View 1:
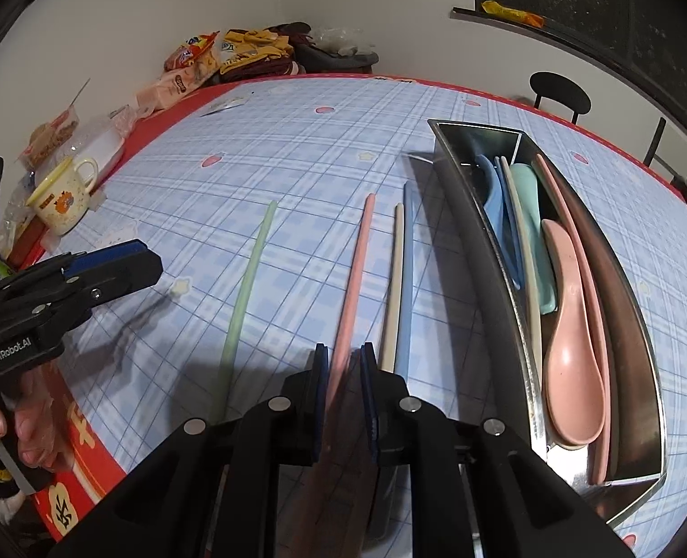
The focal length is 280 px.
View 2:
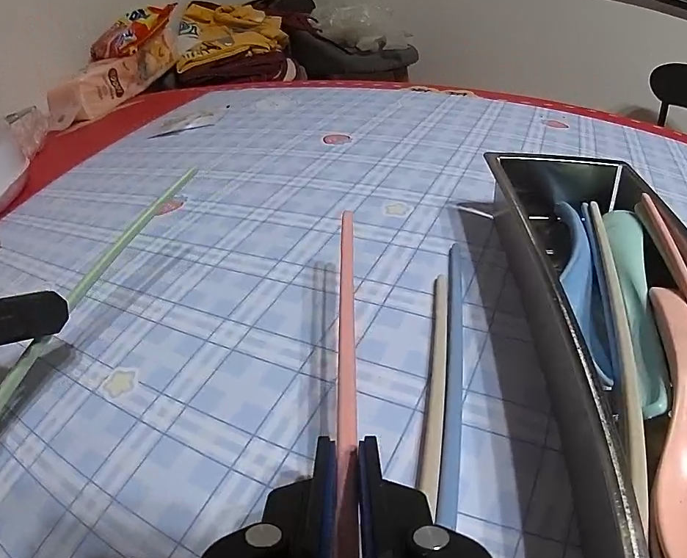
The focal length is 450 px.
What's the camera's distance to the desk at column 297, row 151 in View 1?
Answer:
25.4 cm.
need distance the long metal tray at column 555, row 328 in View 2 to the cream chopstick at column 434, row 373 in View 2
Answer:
5.3 cm.
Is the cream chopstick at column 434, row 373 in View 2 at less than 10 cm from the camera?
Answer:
No.
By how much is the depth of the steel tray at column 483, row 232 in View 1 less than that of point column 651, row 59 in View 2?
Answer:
75.9 cm.
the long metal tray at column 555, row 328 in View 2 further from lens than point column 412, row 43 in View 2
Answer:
No.
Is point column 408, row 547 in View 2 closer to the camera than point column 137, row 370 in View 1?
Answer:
Yes.
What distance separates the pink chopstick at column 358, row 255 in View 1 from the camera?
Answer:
16.6 cm.
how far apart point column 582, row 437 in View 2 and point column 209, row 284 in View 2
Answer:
19.8 cm.
